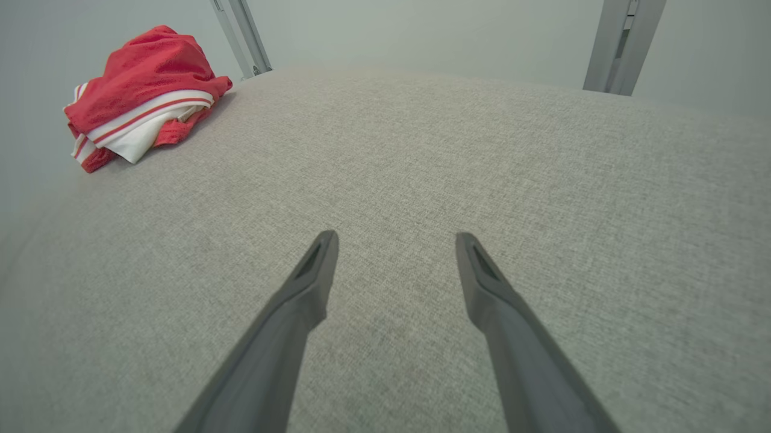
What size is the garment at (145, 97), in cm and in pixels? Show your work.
True span ~ 17.9 cm
Endpoints: (75, 158), (201, 50)
Apparent span = sqrt((201 - 75)**2 + (158 - 50)**2) = 166 px
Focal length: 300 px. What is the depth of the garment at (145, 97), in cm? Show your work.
Distance from the camera = focal length * true span / apparent span = 300 * 17.9 / 166 = 32.3 cm
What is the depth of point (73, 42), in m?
0.620
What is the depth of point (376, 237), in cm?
16.5
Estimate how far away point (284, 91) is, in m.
0.383
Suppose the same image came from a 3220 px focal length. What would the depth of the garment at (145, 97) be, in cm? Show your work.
Distance from the camera = focal length * true span / apparent span = 3220 * 17.9 / 166 = 347.2 cm
